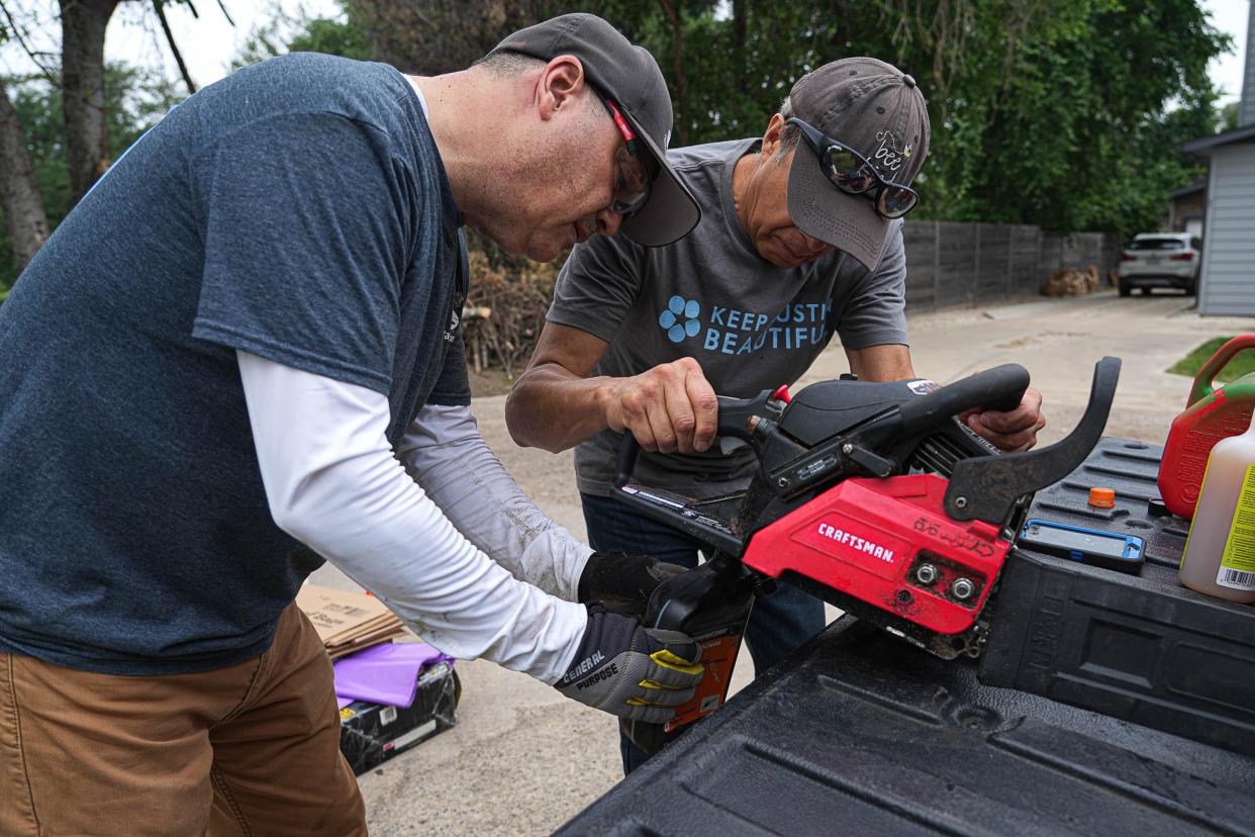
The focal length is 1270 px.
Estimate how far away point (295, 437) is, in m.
1.097
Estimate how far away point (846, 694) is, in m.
1.241
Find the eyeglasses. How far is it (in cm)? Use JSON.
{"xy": [857, 173], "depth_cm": 158.9}
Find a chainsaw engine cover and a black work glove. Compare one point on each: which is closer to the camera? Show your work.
Chainsaw engine cover: pixel (887, 550), depth ~ 120.0 cm
Black work glove: pixel (632, 668), depth ~ 133.3 cm
Depths: 120.0 < 133.3
Closer: chainsaw engine cover
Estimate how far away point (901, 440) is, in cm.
122.7
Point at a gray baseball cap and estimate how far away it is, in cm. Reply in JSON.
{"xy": [632, 102], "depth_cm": 129.7}
